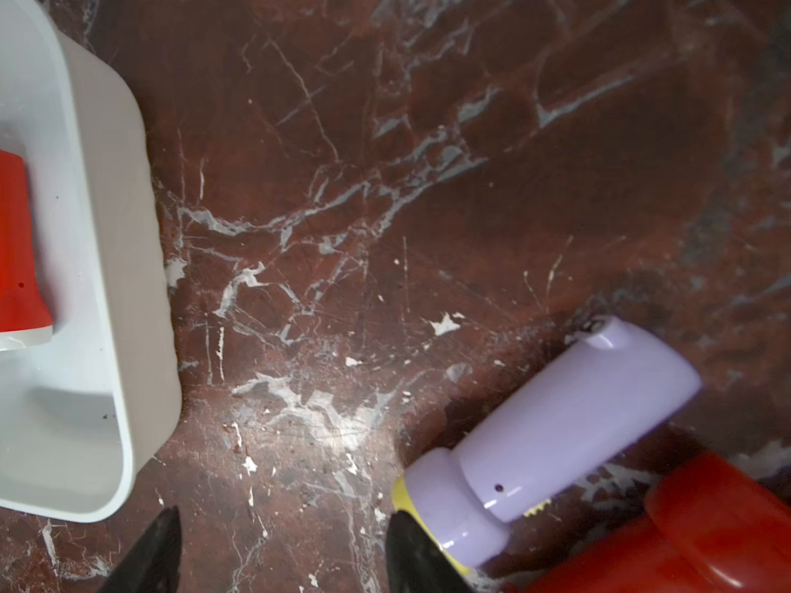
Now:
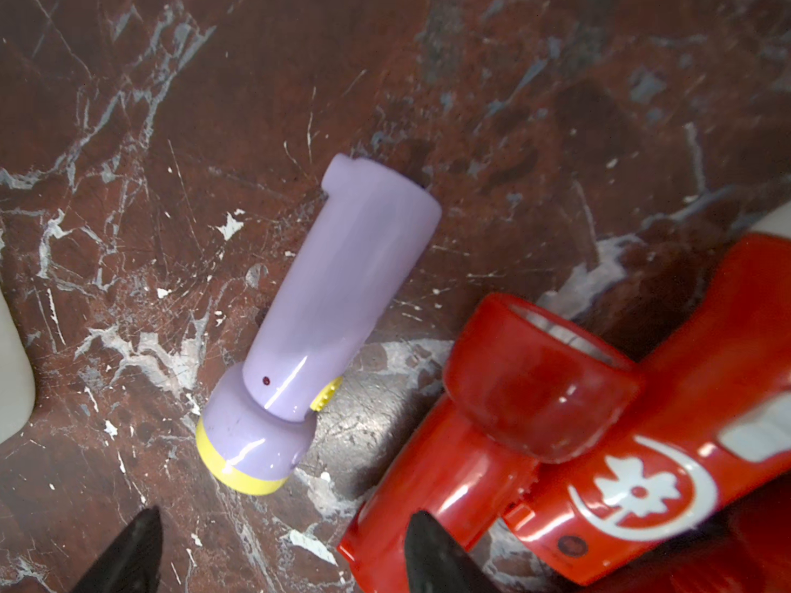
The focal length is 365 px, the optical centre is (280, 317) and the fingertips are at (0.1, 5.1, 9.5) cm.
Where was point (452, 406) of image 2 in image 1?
[656, 537]
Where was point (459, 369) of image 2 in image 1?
[675, 510]
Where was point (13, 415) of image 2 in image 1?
[161, 435]
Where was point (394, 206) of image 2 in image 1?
[664, 376]
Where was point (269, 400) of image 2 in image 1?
[491, 501]
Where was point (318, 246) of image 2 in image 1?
[584, 389]
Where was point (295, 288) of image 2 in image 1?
[549, 416]
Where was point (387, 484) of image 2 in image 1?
[560, 581]
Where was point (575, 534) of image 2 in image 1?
out of view
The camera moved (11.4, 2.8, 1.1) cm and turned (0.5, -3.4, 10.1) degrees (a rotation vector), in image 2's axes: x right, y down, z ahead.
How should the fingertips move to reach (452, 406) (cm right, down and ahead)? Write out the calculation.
In image 1: (656, 537)
Lens distortion: small
With the camera's turn undone = (656, 537) rotated by (-0.5, 3.4, -10.1) degrees = (742, 480)
Shift in x = 742 - 452 = 290 px
Pixels from centre = 742 - 280 = 462 px
Depth = (focal length · move right - pixels from centre · move ahead) / shift = (365 · 11.4 - 462 · 1.1) / 290 = (4161 - 508.2) / 290 = 3652.8 / 290 = 12.6 cm
Right of the camera ≈ 5.9 cm
Down from the camera ≈ 2.9 cm
From the fingertips = (right, down, depth) - fingertips = (5.9, 2.9, 12.6) - (0.1, 5.1, 9.5) = (5.8, -2.2, 3.1) cm
Would the fingertips close on that exact spot? no
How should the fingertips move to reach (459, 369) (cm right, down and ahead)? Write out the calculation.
In image 1: (675, 510)
Lens distortion: small
With the camera's turn undone = (675, 510) rotated by (-0.5, 3.4, -10.1) degrees = (758, 448)
Shift in x = 758 - 459 = 299 px
Pixels from centre = 758 - 280 = 478 px
Depth = (focal length · move right - pixels from centre · move ahead) / shift = (365 · 11.4 - 478 · 1.1) / 299 = (4161 - 525.8) / 299 = 3635.2 / 299 = 12.2 cm
Right of the camera = (x - centre x) · depth / focal length = (459 - 280) · 12.2 / 365 = 6.0 cm
Down from the camera = (y - centre y) · depth / focal length = (369 - 317) · 12.2 / 365 = 1.7 cm
From the fingertips = (right, down, depth) - fingertips = (6.0, 1.7, 12.2) - (0.1, 5.1, 9.5) = (5.9, -3.4, 2.7) cm
Would the fingertips close on that exact spot? no
